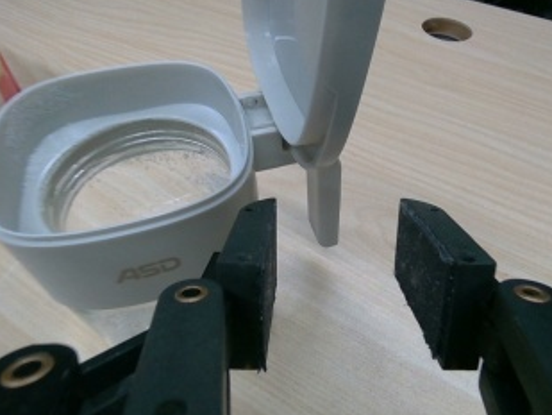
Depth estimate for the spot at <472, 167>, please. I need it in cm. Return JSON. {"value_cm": 25}
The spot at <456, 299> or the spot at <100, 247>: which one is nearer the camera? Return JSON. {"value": "spot at <456, 299>"}
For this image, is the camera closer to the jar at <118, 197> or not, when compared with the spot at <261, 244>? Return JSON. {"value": false}
